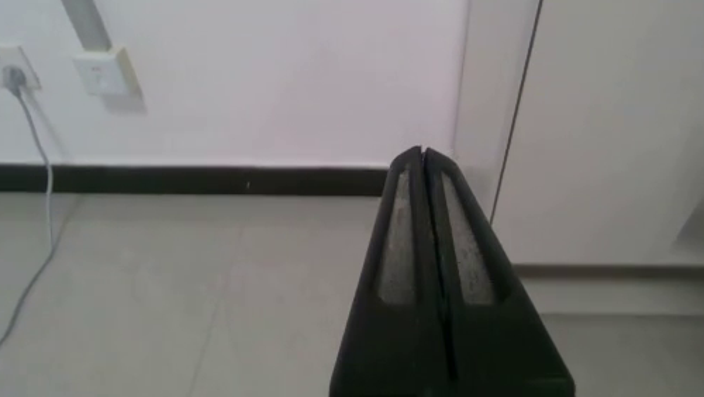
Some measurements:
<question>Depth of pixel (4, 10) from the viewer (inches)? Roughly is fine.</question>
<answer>25 in</answer>
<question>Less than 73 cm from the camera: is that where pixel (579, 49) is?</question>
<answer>yes</answer>
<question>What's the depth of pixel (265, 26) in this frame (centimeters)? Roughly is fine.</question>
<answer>63 cm</answer>
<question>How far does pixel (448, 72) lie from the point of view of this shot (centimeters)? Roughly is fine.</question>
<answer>65 cm</answer>
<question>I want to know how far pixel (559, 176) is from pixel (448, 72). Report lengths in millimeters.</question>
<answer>259 mm</answer>
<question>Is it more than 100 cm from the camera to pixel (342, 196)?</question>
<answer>no</answer>
